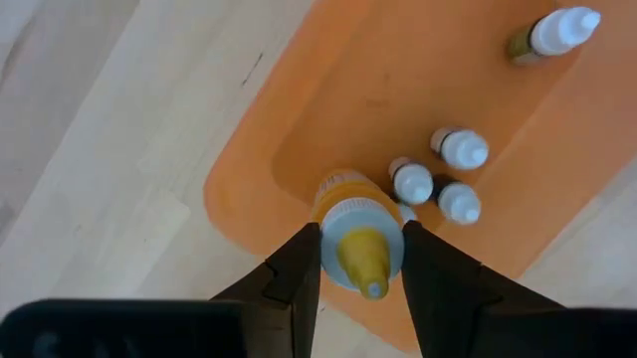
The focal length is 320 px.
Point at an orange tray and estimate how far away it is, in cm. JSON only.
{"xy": [392, 70], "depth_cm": 17.7}
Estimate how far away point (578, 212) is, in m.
0.187
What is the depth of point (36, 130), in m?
0.201
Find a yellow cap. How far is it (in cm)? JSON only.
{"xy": [363, 249], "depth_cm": 8.5}
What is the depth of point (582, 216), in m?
0.187
